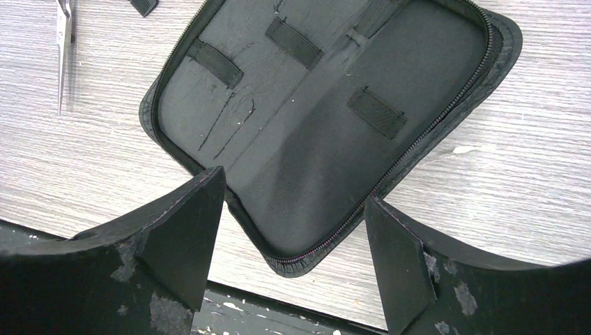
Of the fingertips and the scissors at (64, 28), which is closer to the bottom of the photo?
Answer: the fingertips
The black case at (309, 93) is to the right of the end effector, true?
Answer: yes
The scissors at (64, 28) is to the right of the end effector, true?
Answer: no
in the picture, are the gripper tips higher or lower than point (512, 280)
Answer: higher
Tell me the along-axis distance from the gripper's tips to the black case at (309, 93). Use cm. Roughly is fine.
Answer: 11 cm
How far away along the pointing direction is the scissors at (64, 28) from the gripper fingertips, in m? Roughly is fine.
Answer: 0.19 m
